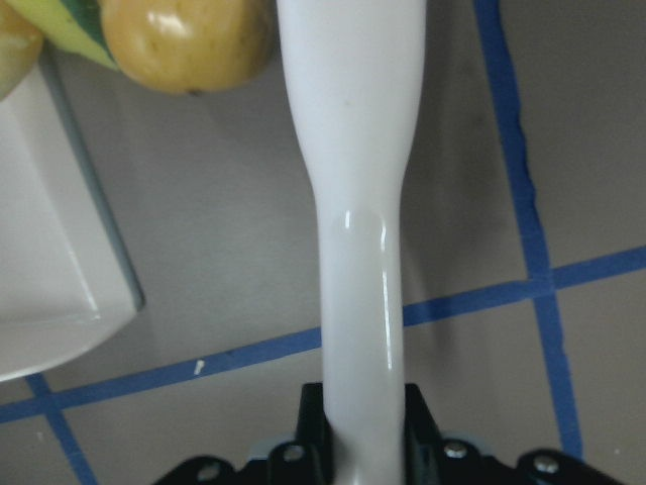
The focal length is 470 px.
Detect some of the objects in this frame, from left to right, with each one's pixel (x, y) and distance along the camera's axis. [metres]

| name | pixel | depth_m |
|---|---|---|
| yellow toy fruit | [21, 42] | 0.169 |
| white tray | [68, 284] | 0.210 |
| yellow toy fruit | [178, 46] | 0.150 |

